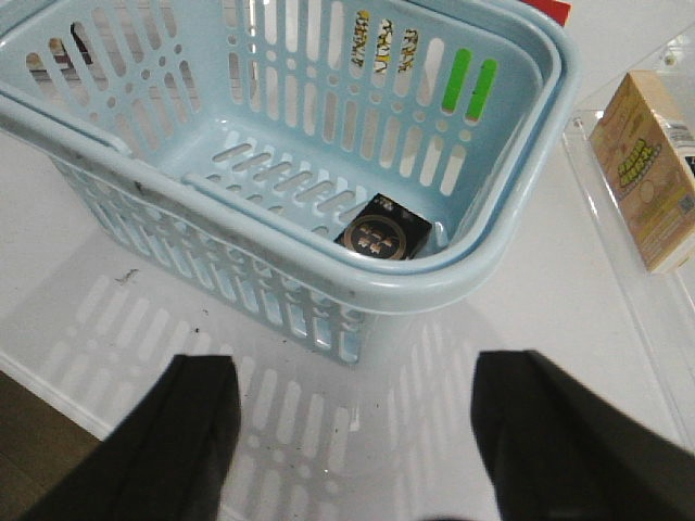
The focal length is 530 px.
Is the spot at (422, 456) nearer the camera than the spot at (589, 151), or is it the reverse? Reply in plain English.
Answer: Going with the spot at (422, 456).
Say the depth of the spot at (498, 259). Reply in plain English.
Answer: Roughly 0.237 m.
Measure how far the spot at (422, 456) and the spot at (401, 226) are from each other. Reply in plain English.
Answer: 0.168 m or so.
